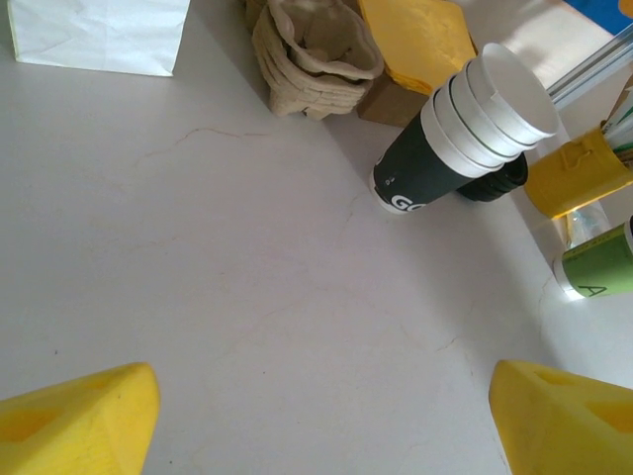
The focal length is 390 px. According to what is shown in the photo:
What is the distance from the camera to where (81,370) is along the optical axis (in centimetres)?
22.1

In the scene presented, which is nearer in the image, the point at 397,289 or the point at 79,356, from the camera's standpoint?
the point at 79,356

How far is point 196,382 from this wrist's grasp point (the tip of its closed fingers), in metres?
0.18

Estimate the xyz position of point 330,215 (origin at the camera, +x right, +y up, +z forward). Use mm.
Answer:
(13, 20, 361)

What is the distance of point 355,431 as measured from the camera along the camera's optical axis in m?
0.28

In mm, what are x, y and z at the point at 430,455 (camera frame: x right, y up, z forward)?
(91, -175, 308)

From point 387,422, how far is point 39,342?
0.24 m

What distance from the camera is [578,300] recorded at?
51.1cm

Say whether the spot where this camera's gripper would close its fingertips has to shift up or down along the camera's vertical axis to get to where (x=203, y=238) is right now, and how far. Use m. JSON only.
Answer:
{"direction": "up", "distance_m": 0.033}

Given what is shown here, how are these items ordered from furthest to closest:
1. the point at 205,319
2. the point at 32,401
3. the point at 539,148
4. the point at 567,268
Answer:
the point at 539,148
the point at 567,268
the point at 205,319
the point at 32,401

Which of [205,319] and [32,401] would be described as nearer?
[32,401]

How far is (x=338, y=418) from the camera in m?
0.28

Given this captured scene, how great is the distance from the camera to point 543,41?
0.70m

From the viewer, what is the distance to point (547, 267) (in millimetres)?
507

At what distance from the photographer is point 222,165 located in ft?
1.07

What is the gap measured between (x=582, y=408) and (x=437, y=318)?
0.32m

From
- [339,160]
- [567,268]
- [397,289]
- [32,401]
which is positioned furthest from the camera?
[567,268]

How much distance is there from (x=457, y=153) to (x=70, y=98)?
29.8cm

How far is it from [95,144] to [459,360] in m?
0.36

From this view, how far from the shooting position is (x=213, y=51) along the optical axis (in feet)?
1.23

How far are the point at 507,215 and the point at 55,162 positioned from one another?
0.50 m

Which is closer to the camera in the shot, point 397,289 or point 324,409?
point 324,409

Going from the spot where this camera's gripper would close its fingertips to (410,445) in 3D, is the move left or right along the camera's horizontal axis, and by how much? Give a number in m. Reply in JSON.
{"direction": "right", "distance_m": 0.072}

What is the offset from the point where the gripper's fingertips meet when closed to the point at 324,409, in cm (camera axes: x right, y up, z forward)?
(0.4, -9.0, 18.8)

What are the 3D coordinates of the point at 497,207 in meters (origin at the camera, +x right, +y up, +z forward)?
(0.236, 0.039, 0.509)

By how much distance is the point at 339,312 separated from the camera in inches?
12.68

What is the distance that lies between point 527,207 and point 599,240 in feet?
0.35
